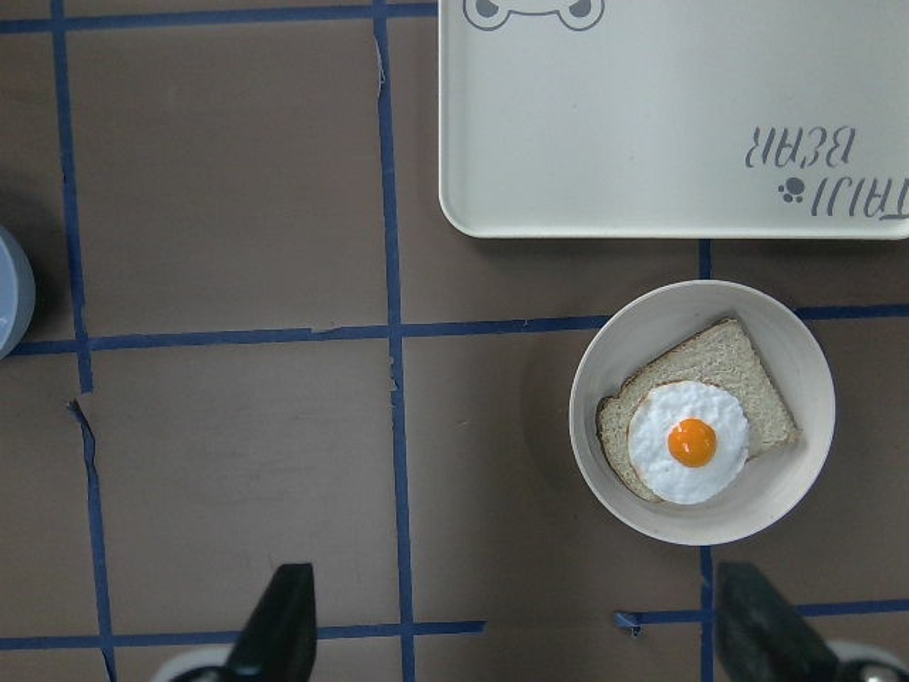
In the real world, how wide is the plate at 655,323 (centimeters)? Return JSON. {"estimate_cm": 19.6}
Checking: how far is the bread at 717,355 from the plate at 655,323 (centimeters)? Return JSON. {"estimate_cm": 5.2}
